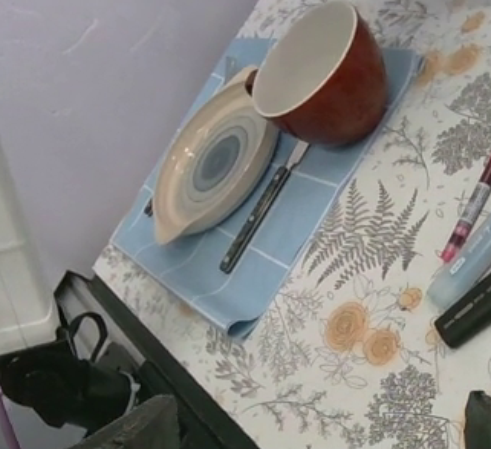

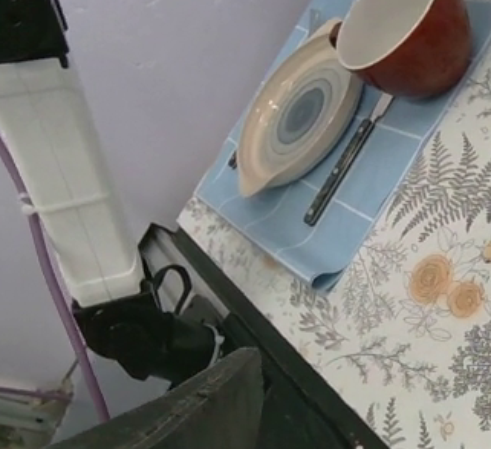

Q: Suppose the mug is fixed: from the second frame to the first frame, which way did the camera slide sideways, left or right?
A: right
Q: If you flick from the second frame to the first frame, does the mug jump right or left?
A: left
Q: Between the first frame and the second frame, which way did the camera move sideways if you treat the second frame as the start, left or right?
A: right
